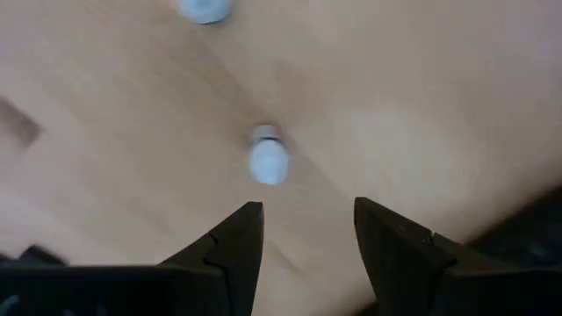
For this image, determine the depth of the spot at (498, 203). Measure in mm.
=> 210
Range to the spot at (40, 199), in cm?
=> 17.0
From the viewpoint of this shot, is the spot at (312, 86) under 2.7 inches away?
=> Nope.
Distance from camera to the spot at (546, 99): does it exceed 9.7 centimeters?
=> Yep.
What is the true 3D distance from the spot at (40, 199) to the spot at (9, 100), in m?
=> 0.061
